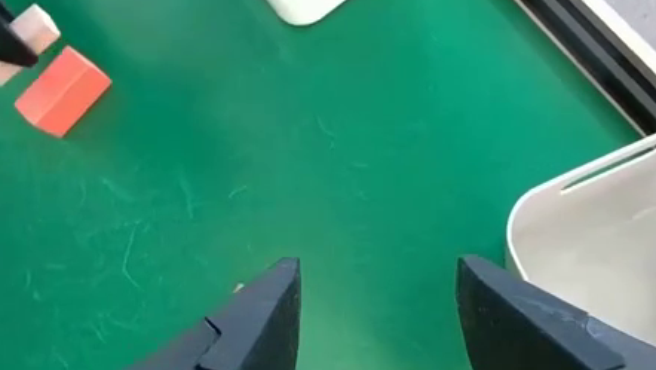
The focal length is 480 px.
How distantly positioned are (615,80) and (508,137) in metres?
0.073

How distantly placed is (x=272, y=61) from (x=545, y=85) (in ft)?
0.641

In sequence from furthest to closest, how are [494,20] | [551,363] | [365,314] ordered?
[494,20], [365,314], [551,363]

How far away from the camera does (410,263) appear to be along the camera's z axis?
0.309 metres

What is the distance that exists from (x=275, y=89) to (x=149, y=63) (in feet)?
0.368

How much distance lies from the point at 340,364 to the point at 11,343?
245mm

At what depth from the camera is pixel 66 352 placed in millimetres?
343

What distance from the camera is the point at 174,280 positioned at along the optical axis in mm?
341

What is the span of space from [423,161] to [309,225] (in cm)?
8.8

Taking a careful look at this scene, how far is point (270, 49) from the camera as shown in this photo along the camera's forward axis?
374 mm

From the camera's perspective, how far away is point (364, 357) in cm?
29.9

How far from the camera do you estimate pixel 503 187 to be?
0.309m

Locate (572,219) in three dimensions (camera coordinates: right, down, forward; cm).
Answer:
(14.8, 2.1, 28.8)

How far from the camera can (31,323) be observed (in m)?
0.355

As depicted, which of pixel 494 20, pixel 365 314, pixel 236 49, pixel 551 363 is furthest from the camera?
pixel 236 49

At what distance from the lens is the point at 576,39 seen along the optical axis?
31.3 centimetres

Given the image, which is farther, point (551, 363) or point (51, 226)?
point (51, 226)

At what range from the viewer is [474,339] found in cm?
9.8

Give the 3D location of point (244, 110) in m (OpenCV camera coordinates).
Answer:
(-0.062, -0.055, 0.365)

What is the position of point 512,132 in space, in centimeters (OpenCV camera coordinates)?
(12.2, -3.4, 31.7)

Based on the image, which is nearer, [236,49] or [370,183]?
[370,183]
